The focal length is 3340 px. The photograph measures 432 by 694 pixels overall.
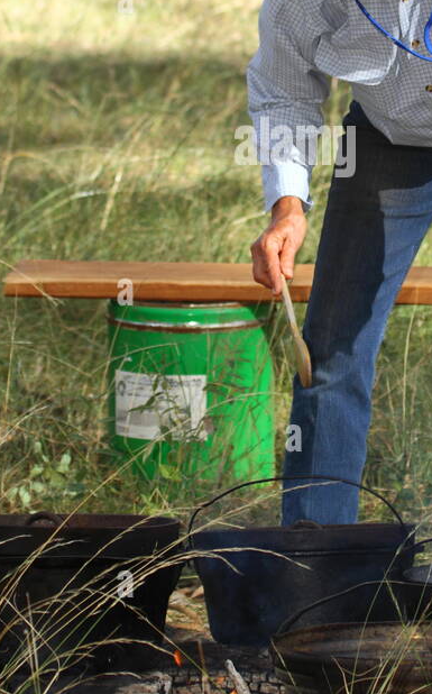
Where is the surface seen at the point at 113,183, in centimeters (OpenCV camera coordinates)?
(-36, -58, 1193)

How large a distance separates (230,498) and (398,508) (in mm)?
454

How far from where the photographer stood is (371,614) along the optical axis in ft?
23.0

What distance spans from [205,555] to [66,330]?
3.63 metres

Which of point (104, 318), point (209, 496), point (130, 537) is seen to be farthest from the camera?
point (104, 318)

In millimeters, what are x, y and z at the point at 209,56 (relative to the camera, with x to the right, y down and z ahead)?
(-34, -1441, 16583)

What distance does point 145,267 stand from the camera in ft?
30.8

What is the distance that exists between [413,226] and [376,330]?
10.0 inches

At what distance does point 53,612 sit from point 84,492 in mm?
1983

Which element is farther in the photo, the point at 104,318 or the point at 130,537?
the point at 104,318

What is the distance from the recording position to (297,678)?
19.7 feet

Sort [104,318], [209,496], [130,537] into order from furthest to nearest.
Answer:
[104,318] → [209,496] → [130,537]

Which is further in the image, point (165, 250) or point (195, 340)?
point (165, 250)

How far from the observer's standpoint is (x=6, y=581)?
6887mm

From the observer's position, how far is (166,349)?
8.97 m

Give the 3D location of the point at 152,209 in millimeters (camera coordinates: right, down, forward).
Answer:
(-224, -480, 11678)

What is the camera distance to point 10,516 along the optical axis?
23.6 feet

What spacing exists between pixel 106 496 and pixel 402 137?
1.76m

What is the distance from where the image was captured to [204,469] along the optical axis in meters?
8.92

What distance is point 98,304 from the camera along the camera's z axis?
35.9ft

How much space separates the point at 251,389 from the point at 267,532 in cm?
208

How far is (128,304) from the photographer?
9.04 m

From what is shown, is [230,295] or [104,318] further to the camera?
[104,318]
